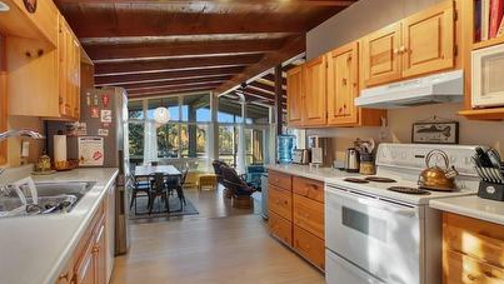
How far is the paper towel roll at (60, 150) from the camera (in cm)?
296.9
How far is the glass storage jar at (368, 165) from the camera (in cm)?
275.2
